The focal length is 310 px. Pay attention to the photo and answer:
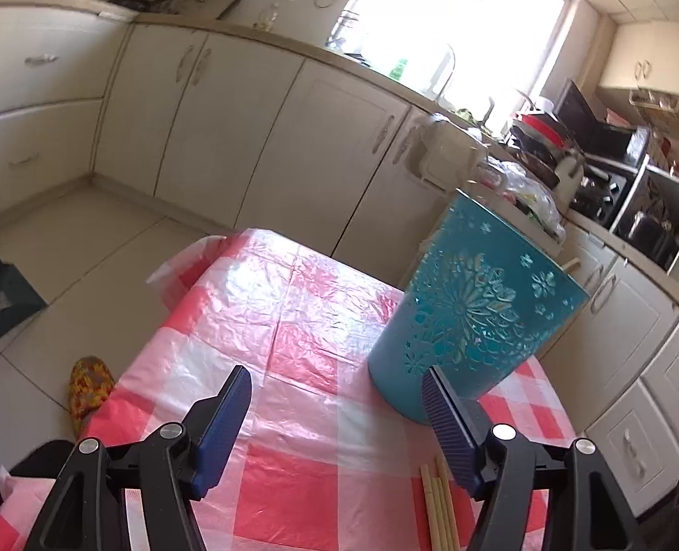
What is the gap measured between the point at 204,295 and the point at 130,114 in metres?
1.130

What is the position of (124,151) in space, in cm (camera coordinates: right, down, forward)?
(-84.5, -50.6, 91.9)

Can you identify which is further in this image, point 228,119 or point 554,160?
point 554,160

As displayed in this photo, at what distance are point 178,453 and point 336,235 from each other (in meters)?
1.034

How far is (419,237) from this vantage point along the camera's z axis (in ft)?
3.463

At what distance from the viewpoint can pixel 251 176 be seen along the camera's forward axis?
98.4cm

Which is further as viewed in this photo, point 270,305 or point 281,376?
point 270,305

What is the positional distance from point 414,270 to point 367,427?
85.5 cm

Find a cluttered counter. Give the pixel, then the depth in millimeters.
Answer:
(560, 168), 1039 millimeters

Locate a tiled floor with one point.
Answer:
(69, 247)

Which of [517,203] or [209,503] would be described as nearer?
[209,503]

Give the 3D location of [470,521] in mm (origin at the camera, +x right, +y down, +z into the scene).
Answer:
(95, 173, 149)

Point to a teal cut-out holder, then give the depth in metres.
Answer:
[476, 312], 0.170 metres

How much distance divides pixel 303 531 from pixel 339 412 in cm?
9.2

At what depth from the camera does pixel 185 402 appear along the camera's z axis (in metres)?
0.145

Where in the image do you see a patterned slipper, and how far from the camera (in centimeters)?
[89, 386], 38.1 centimeters

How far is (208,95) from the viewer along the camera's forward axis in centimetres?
84.0

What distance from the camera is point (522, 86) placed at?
1.251m

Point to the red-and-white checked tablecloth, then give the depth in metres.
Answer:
(297, 327), 0.249 metres

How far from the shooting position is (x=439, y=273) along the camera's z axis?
0.193m

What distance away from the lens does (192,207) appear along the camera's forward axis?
1043 mm

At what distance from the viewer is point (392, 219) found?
1035mm
